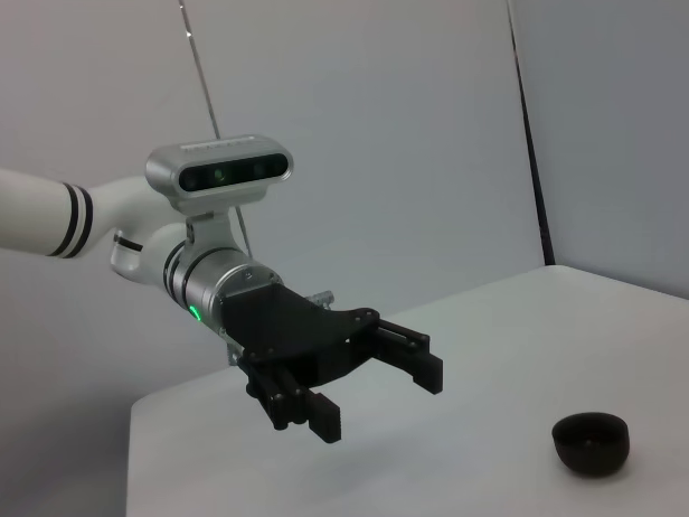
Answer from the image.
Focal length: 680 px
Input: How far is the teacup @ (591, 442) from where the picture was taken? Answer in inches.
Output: 18.8 in.
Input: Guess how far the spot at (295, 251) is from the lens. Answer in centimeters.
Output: 83.4 cm.
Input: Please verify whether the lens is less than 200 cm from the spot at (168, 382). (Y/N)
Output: Y.
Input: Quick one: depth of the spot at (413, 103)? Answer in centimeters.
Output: 84.0 cm.
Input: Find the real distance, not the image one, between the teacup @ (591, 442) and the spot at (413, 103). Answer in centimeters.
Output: 49.3 cm.
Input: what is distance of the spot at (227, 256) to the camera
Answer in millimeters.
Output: 489 mm.
